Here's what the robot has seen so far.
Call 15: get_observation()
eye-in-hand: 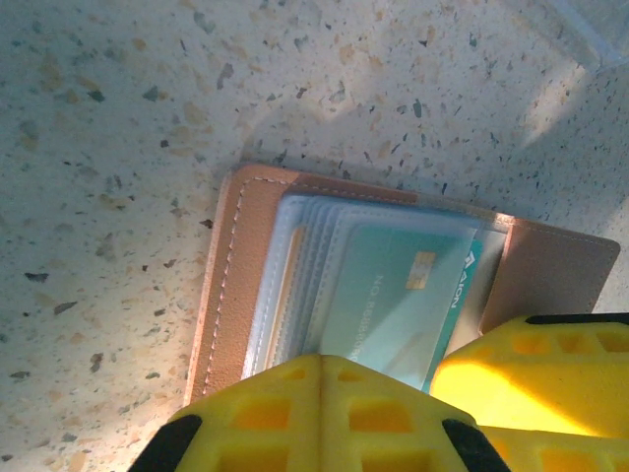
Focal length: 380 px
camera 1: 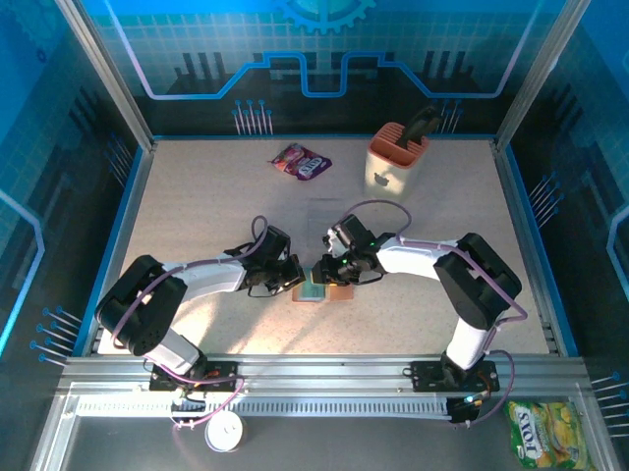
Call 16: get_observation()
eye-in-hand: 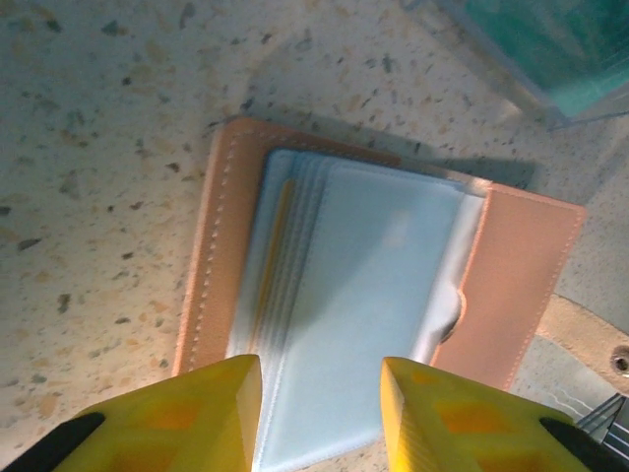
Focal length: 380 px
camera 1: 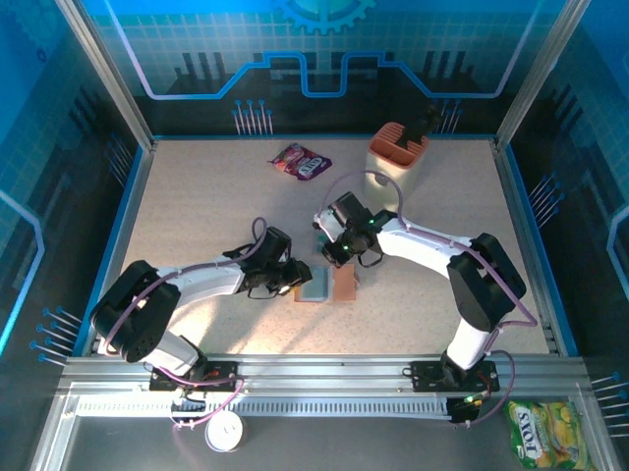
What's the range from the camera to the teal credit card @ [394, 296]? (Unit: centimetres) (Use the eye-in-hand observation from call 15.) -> About 9.8 centimetres.
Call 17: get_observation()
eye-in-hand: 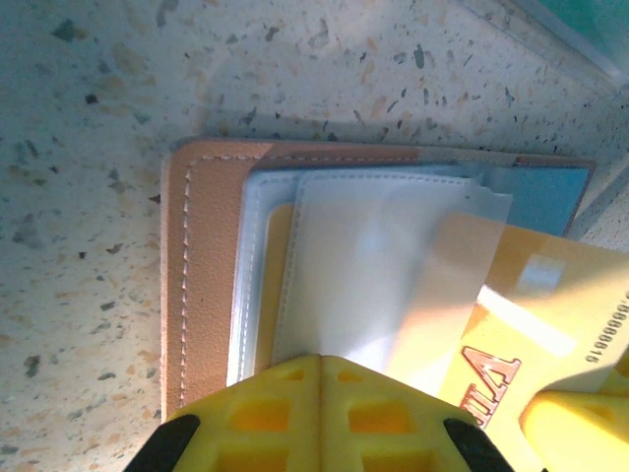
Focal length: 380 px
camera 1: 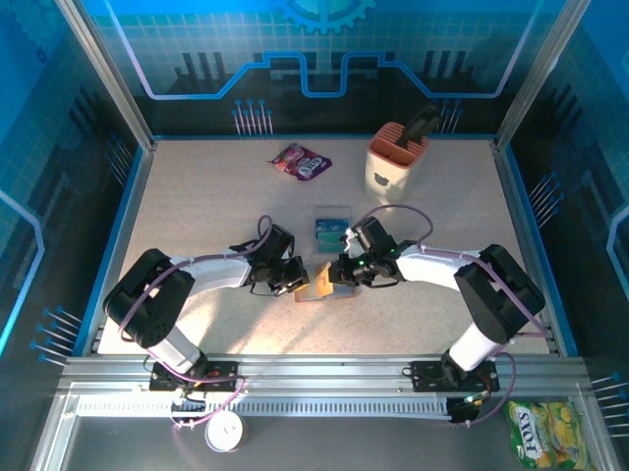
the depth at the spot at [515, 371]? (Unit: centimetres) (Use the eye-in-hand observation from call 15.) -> About 10.7 centimetres.
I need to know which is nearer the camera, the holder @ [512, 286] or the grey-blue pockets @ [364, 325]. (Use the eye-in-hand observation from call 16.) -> The grey-blue pockets.
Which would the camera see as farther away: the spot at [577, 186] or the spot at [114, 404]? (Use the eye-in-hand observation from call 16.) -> The spot at [577, 186].
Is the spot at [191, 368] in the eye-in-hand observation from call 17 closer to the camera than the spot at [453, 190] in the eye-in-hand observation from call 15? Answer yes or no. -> Yes.
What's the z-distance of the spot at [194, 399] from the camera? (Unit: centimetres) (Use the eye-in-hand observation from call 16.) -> About 7.0 centimetres.
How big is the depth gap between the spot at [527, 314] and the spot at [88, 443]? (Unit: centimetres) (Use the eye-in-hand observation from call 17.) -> About 3.0 centimetres.
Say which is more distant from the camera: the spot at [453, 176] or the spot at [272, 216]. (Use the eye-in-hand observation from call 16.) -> The spot at [453, 176].
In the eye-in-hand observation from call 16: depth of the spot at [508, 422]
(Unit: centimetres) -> About 6.2 centimetres.
